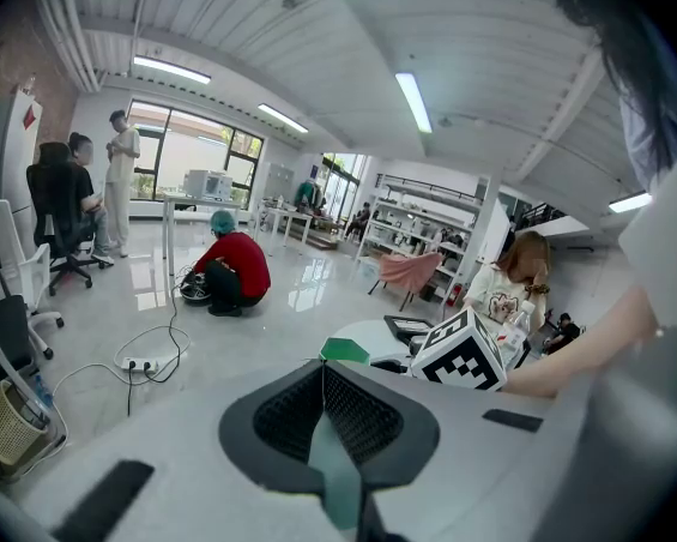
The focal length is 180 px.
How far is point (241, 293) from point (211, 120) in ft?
14.935

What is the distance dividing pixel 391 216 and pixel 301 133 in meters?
3.267

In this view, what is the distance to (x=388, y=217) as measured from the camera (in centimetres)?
365.1

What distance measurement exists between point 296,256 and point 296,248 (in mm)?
539

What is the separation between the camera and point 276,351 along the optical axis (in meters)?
1.084

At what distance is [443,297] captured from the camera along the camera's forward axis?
9.646 feet

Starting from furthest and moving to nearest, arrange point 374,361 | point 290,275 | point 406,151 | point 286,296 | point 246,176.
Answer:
point 246,176
point 406,151
point 290,275
point 286,296
point 374,361

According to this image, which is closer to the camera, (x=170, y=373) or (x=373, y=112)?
(x=170, y=373)

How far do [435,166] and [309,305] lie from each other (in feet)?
12.017

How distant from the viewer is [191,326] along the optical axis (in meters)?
0.965

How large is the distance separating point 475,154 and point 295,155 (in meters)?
4.477

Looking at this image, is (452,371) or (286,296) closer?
(452,371)

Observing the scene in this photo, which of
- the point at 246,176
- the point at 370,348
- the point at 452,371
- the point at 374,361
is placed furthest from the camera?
the point at 246,176

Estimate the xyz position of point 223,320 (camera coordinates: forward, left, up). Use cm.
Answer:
(114.8, 83.4, -36.5)

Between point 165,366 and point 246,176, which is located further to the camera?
point 246,176

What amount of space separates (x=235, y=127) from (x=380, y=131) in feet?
11.332

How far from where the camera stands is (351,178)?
5.245m

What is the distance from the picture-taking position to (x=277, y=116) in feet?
8.636

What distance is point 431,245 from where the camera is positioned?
3288 millimetres

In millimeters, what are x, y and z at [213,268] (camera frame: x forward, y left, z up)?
(1090, 858, 24)

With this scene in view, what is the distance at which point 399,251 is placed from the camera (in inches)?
130.77

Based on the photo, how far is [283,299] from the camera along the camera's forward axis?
67.51 inches

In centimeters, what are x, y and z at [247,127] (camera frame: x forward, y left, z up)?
(346.3, 215.9, 356.0)
